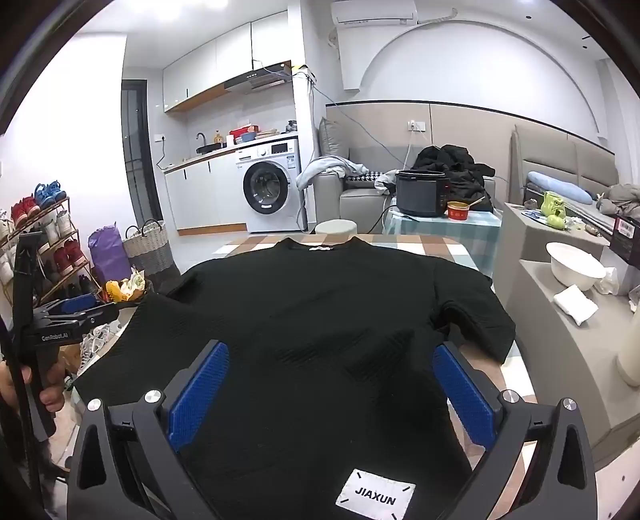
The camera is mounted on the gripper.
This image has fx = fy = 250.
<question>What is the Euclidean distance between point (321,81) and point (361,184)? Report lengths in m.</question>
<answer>1.45 m</answer>
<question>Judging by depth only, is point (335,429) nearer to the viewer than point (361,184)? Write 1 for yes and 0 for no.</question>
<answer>1</answer>
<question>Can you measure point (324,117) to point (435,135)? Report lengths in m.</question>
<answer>1.28 m</answer>
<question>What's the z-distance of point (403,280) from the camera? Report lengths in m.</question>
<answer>0.44 m</answer>
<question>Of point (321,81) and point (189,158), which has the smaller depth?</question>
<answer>Point (321,81)</answer>
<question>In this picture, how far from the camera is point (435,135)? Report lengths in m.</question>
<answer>2.32 m</answer>
